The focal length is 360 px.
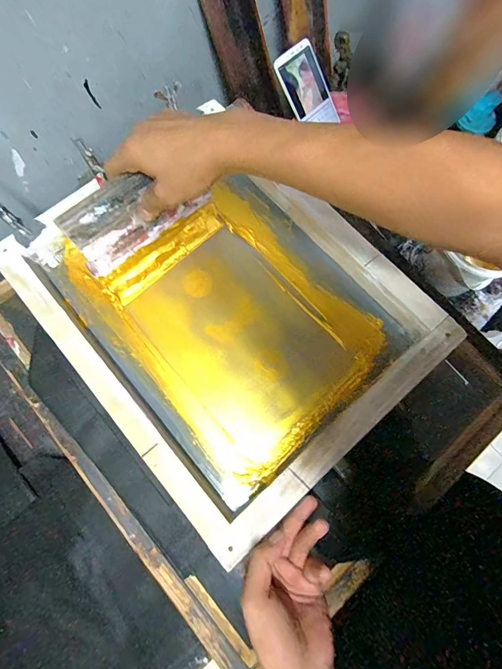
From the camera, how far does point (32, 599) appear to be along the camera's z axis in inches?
20.55

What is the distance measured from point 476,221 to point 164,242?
0.338 meters

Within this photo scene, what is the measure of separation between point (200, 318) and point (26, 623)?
0.514 m

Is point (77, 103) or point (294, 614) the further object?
point (77, 103)

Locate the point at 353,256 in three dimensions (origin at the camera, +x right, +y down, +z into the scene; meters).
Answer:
(0.126, -0.095, 0.433)

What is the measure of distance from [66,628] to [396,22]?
127.6cm

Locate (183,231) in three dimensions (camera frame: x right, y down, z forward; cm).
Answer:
(-8.7, -13.2, 46.0)

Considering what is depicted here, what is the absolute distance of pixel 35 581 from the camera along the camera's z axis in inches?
20.66

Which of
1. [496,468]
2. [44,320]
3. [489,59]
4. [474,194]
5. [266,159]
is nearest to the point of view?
[474,194]

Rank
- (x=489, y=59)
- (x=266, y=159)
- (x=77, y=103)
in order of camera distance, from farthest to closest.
1. (x=489, y=59)
2. (x=77, y=103)
3. (x=266, y=159)

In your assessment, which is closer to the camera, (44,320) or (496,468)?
(44,320)

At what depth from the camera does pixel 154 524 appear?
412 millimetres

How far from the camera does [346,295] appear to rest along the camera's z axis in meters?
0.453

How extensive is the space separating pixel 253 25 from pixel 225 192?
11.16 inches

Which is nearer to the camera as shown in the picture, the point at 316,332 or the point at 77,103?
the point at 316,332

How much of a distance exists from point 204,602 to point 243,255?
0.416m

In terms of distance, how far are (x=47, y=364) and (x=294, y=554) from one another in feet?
1.178

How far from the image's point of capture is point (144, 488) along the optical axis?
423 millimetres

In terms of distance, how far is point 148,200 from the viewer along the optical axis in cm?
37.5

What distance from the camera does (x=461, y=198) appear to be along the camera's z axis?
24.1 cm

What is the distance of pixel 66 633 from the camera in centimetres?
51.5

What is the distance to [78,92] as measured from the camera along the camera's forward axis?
50.3 centimetres

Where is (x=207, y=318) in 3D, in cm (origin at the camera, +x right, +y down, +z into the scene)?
(-5.5, -2.0, 45.1)
